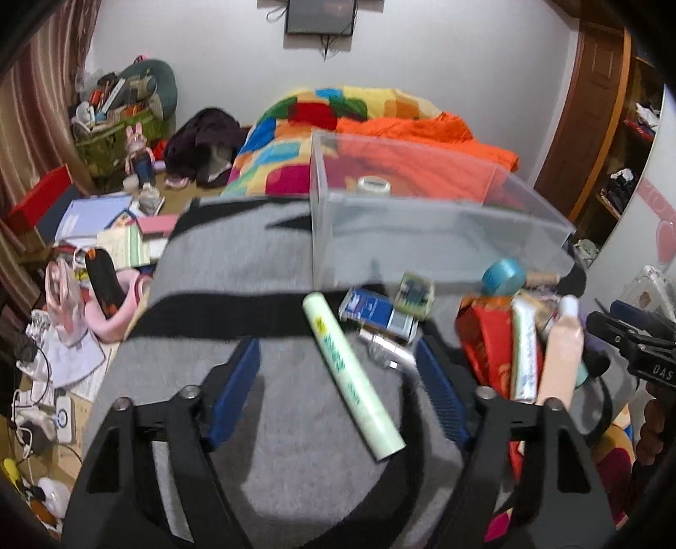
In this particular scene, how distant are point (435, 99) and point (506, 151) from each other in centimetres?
130.3

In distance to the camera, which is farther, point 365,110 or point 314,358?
point 365,110

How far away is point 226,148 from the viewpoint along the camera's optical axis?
0.777 meters

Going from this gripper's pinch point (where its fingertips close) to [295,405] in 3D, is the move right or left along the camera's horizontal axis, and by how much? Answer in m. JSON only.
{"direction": "left", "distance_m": 0.023}

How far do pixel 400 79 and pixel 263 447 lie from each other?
1.902 meters

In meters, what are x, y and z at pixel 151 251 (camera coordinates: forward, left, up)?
(0.514, 0.456, 0.053)

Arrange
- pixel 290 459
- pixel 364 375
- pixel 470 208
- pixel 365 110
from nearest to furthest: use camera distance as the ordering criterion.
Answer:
1. pixel 290 459
2. pixel 364 375
3. pixel 470 208
4. pixel 365 110

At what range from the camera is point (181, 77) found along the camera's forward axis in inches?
43.10

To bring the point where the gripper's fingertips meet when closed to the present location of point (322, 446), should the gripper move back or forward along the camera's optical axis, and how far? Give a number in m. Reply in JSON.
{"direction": "back", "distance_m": 0.023}

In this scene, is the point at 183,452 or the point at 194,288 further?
the point at 194,288

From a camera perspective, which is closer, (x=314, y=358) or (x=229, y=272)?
(x=314, y=358)

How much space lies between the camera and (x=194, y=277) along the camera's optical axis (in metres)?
0.177

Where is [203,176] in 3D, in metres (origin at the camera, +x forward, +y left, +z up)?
(0.798, 0.486, 0.349)

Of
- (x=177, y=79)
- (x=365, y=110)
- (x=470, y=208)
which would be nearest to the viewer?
(x=470, y=208)

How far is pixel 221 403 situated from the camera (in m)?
0.067

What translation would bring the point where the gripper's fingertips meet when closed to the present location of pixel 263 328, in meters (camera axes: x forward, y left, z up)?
(0.025, 0.047, 0.000)

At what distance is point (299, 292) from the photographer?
0.180 metres

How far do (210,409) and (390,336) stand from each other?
0.119 m

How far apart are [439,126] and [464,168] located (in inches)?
16.88

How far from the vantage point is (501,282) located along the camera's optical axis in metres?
0.179

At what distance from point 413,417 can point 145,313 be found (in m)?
0.192

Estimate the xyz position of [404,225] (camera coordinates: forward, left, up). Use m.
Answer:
(0.162, -0.042, 0.030)

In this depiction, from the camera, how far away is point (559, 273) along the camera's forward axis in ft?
0.813

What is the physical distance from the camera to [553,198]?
1630mm

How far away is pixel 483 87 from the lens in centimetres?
132.2

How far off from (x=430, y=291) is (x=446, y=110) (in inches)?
75.80

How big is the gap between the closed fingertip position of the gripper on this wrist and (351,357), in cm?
1.4
